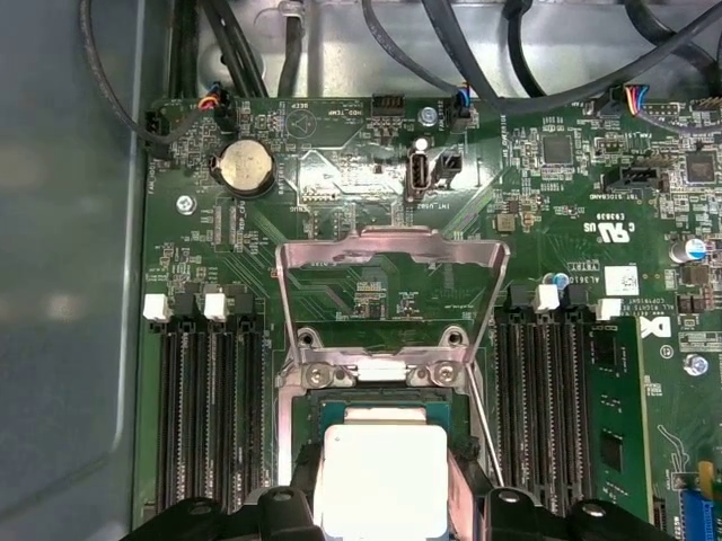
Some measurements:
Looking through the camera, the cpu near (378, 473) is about 0.15 meters away.
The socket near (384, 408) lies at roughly 0.16 meters from the camera.
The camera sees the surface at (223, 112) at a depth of 0.16 meters.
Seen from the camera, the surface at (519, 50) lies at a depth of 0.19 meters.
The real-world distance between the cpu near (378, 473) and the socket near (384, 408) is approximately 0.02 meters.
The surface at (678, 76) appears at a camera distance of 0.19 meters.
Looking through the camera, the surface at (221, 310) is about 0.15 meters away.
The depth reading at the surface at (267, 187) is 0.17 meters.
